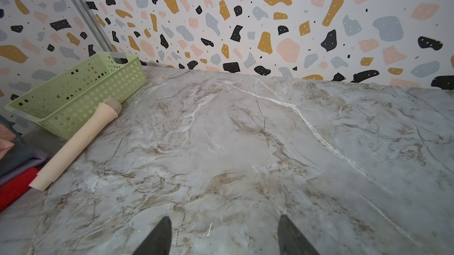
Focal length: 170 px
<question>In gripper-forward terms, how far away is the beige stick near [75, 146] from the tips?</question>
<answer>25.4 centimeters</answer>
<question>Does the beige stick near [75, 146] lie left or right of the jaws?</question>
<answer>Left</answer>
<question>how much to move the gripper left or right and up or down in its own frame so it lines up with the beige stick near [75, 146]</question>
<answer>32.5 centimeters to the left, then 11.1 centimeters down</answer>
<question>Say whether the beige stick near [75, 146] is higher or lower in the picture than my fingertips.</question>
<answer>Higher</answer>
